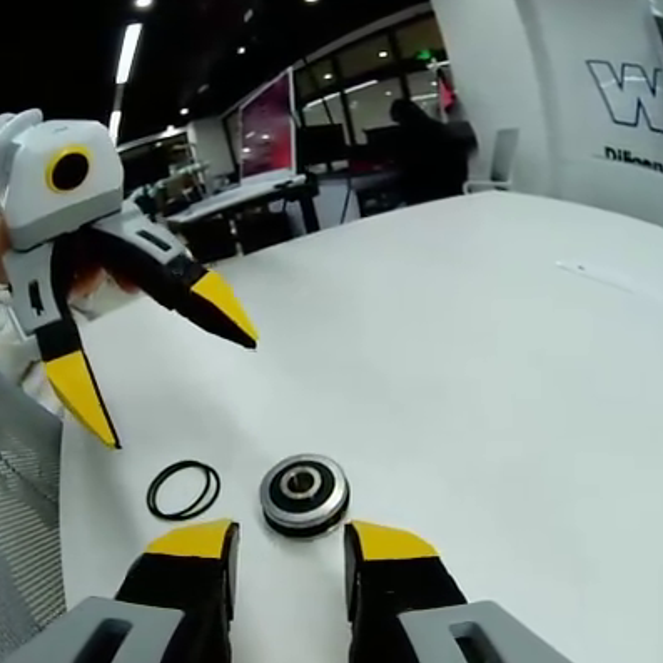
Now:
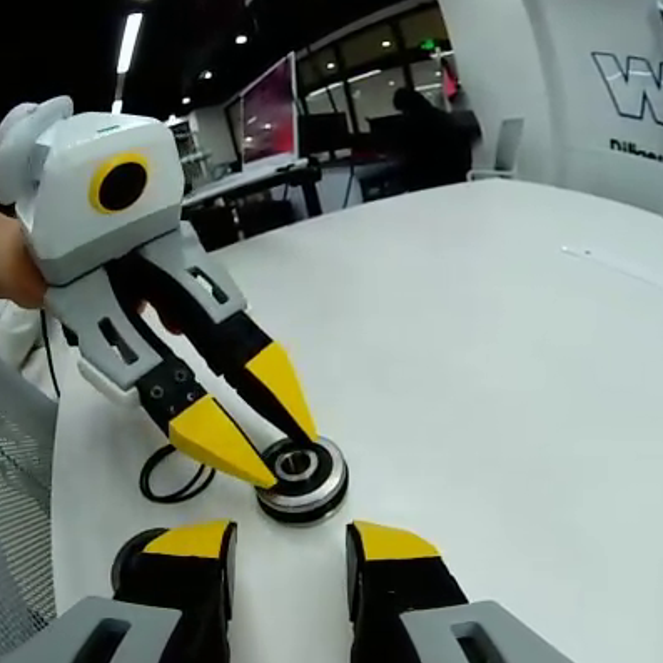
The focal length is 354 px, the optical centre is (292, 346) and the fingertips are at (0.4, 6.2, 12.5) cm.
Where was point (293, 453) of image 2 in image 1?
[297, 471]
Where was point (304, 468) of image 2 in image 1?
[308, 487]
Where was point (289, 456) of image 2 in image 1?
[294, 475]
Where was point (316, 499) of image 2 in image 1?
[318, 515]
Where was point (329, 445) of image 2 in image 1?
[331, 463]
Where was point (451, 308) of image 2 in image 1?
[447, 325]
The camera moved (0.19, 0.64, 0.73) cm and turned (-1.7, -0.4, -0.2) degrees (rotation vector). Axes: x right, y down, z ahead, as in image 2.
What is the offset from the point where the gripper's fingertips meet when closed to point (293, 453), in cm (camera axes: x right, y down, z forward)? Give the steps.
Match in image 1: (297, 471)
Lens distortion: small
Corrected for the turn = (297, 471) rotated by (1.7, 0.4, 0.2) degrees = (299, 459)
Parallax in x = 299 − 293 = 6 px, too small to triangulate
Estimated depth ≈ 15.4 cm
Right of the camera ≈ 0.0 cm
Down from the camera ≈ 4.8 cm
Offset = (right, down, depth) − fingertips = (0.0, 4.8, 15.4) − (0.4, 6.2, 12.5) = (-0.4, -1.4, 2.9) cm
Between the fingers? no
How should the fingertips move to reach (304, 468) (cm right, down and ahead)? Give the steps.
Match in image 1: (308, 487)
Lens distortion: small
Corrected for the turn = (308, 487) rotated by (1.7, 0.4, 0.2) degrees = (310, 475)
Parallax in y = 475 − 468 = 7 px, too small to triangulate
Estimated depth ≈ 14.8 cm
Right of the camera ≈ 0.6 cm
Down from the camera ≈ 5.3 cm
Offset = (right, down, depth) − fingertips = (0.6, 5.3, 14.8) − (0.4, 6.2, 12.5) = (0.2, -0.9, 2.3) cm
Between the fingers? no
